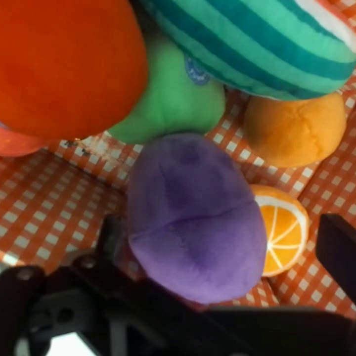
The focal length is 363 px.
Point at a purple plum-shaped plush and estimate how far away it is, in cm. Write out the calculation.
Position in the image: (196, 212)
Endpoints: (127, 235), (257, 204)
Apparent size = sqrt((257 - 127)^2 + (235 - 204)^2) = 134 px
Physical size ≈ 5.7 cm
Distance from the camera = focal length * physical size / apparent size = 363 * 5.7 / 134 = 15.4 cm
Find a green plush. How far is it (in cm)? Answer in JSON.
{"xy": [171, 93], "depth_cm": 17.0}
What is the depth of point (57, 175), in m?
0.219
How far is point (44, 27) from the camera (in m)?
0.110
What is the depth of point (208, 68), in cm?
16.4
